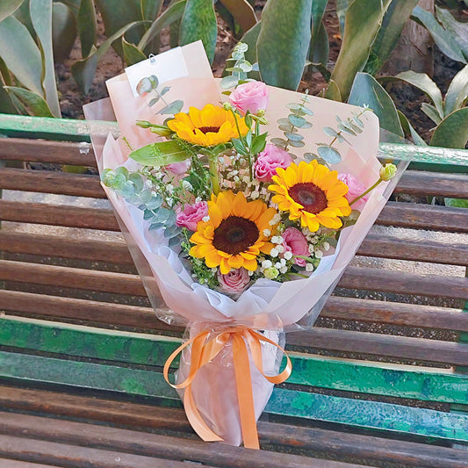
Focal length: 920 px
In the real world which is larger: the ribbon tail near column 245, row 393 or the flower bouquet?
flower bouquet
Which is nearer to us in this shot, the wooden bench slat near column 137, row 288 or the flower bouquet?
flower bouquet
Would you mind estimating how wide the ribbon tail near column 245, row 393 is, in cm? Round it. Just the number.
2
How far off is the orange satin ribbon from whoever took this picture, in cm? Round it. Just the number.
118
